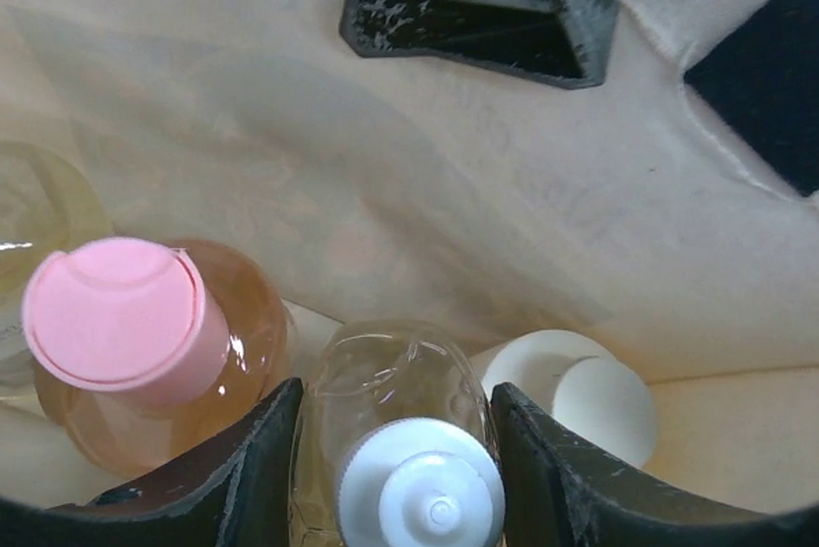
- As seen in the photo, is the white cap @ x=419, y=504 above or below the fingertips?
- below
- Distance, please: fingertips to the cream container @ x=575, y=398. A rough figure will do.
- 2 in
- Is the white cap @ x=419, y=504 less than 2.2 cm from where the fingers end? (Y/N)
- N
